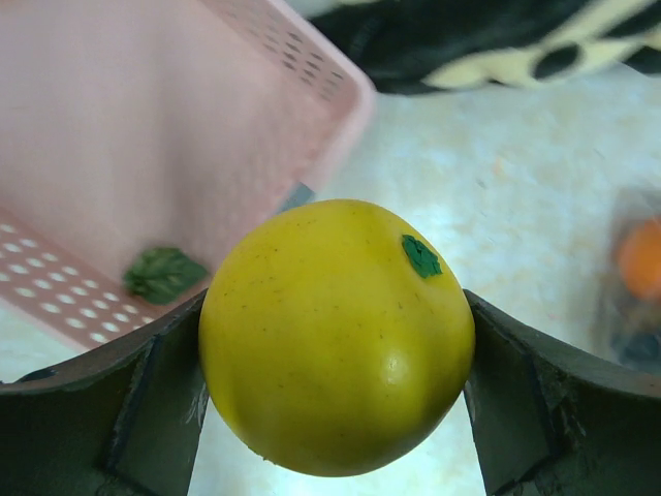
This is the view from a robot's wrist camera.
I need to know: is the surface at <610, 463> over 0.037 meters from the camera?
Yes.
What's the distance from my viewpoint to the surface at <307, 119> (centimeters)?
28.3 centimeters.
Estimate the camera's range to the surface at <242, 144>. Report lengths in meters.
0.280 meters.
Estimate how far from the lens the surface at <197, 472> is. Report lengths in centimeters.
32.0 centimeters.
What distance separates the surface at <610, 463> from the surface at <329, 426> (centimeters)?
5.2 centimeters.
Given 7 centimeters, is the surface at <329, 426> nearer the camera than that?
No.
